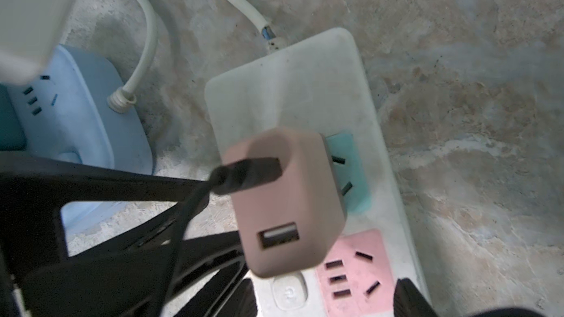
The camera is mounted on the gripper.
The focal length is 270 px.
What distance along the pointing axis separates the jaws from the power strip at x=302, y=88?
about 61 millimeters
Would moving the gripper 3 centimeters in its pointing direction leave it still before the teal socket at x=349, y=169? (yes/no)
yes
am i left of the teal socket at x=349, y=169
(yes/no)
yes
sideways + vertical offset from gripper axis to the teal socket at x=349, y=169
right: 13 millimeters, up: 22 millimeters
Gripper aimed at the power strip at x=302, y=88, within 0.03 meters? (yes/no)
no
